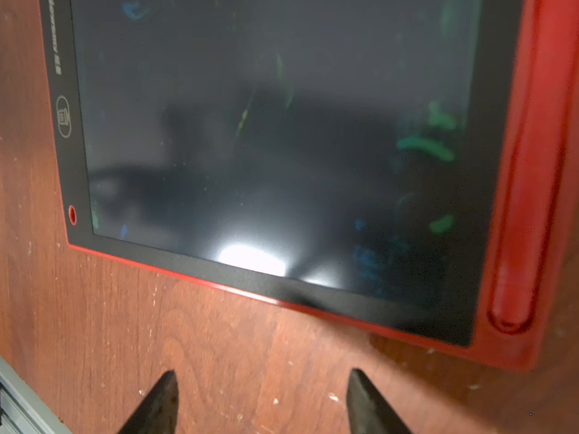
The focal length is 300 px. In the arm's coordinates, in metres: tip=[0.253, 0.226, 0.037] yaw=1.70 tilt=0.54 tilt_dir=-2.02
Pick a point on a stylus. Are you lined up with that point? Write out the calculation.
Stylus: pixel (535, 161)
Going straight down, the gripper lands at: (300, 347)
Offset right in the image ≈ 0.062 m
Offset up in the image ≈ 0.068 m
Image right, in the arm's axes = (cos(yaw), sin(yaw)) = (cos(1.70), sin(1.70)) = (-0.129, 0.992)
Image up, in the arm's axes = (-sin(yaw), cos(yaw)) = (-0.992, -0.129)
Move = offset right × image right + offset up × image up = 0.062 × (-0.129, 0.992) + 0.068 × (-0.992, -0.129) = (-0.075, 0.053) m
New position = tip + move = (0.253, 0.226) + (-0.075, 0.053) = (0.178, 0.279) m
Length of the move = √((-0.075)² + 0.053²) = 0.092 m
Lined up (within 0.02 m)? 0.092 ≥ 0.02, so no
